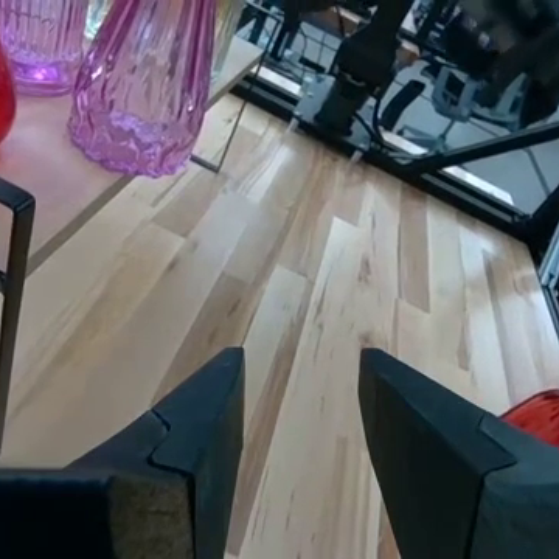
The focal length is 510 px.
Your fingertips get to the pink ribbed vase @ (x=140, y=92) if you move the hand 75 mm to the left, 60 mm up and 186 mm forward.
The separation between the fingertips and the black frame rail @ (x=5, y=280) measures 134 mm.
